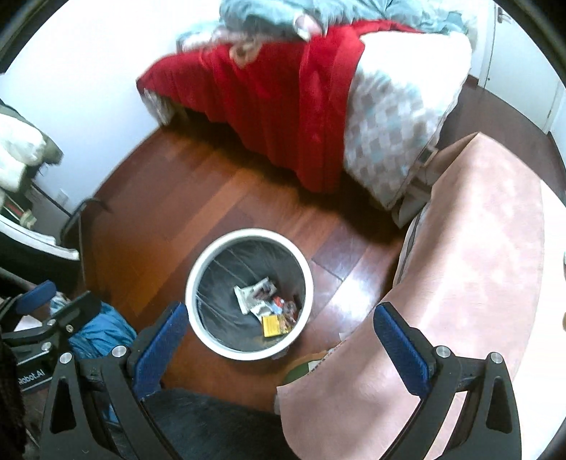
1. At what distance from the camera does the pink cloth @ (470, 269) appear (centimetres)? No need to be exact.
17 cm
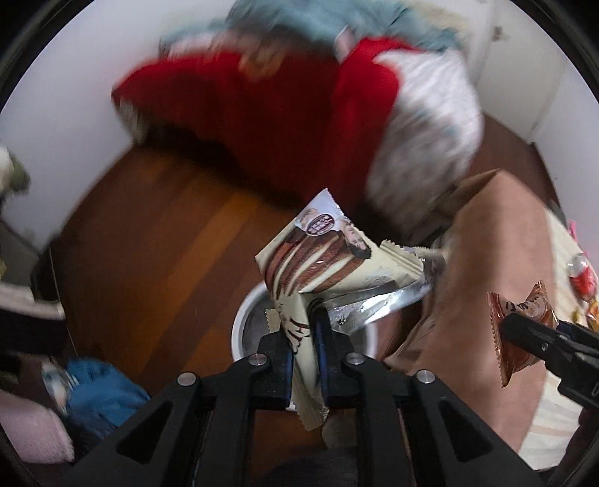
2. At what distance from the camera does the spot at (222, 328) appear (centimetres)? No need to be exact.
62 cm
